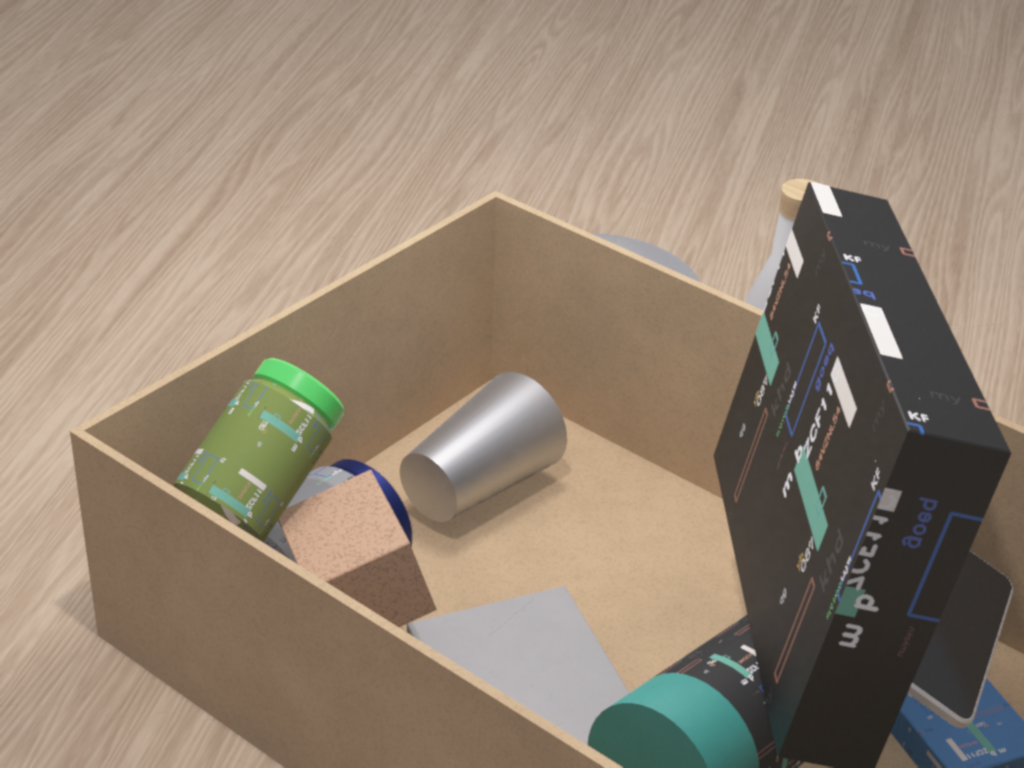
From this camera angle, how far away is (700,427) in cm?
135.3

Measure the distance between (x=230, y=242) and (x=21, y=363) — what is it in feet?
0.784

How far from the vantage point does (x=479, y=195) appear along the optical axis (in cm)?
172.7

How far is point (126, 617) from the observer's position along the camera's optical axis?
1201 mm

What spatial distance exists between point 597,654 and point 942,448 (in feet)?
1.252

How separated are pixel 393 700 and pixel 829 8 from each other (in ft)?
4.203

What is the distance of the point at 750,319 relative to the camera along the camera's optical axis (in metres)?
1.275

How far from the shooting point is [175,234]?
1656 mm

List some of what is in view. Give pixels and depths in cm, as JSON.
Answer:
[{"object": "jar", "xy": [262, 447], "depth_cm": 111.0}, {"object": "cup", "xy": [485, 448], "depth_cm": 130.9}]

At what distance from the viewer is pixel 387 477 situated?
138.0 centimetres

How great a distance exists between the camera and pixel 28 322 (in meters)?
1.537

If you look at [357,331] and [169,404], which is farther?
[357,331]

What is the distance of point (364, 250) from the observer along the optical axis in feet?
5.391

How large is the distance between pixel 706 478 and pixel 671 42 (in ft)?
2.521

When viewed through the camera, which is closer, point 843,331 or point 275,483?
point 843,331

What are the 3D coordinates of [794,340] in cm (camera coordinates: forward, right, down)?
(109.3, 16.5, -2.5)

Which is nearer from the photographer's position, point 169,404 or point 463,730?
point 463,730

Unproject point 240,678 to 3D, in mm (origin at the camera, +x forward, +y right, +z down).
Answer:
(1137, -165, 179)
